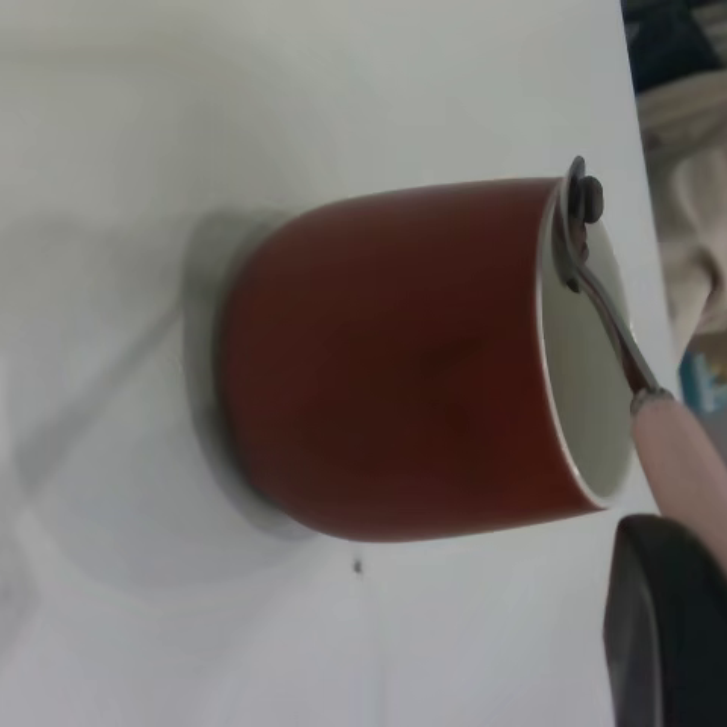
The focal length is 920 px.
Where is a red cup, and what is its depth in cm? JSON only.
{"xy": [417, 382], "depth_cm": 20.7}
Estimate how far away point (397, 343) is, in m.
0.21
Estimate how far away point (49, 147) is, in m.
0.20
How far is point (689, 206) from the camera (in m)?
0.88
